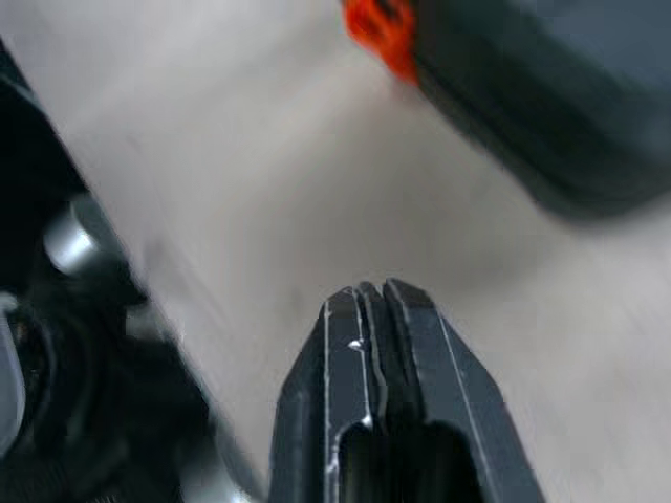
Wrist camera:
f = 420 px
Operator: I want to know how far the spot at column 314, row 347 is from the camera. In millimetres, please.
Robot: approx. 70 millimetres
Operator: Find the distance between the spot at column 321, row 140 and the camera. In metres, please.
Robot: approx. 0.190 metres
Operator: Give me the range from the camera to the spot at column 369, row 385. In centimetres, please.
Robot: approx. 6.1 centimetres
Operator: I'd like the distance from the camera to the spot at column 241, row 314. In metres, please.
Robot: approx. 0.178 metres
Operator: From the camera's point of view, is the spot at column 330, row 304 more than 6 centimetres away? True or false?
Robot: true
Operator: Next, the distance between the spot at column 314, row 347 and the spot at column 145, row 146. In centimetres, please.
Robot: approx. 19.1 centimetres
